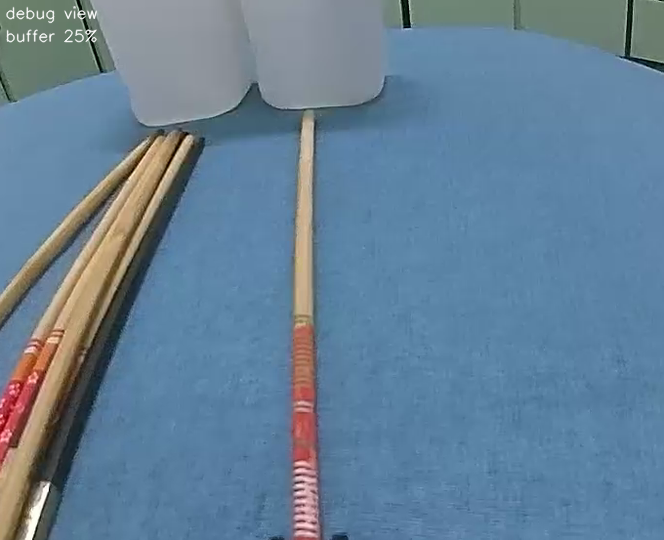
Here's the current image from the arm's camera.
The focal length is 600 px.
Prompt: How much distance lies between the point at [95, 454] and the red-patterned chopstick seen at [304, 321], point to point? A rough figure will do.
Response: About 71 millimeters.

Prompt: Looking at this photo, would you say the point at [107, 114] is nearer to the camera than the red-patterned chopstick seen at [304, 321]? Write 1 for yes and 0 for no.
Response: 0

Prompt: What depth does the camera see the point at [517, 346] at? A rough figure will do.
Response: About 162 millimeters.

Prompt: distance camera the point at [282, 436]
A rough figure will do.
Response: About 146 millimeters.

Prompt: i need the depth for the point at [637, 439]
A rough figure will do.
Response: About 133 millimeters.

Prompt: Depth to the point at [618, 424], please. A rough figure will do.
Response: About 137 millimeters.

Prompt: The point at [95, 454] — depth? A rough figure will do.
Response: About 148 millimeters.

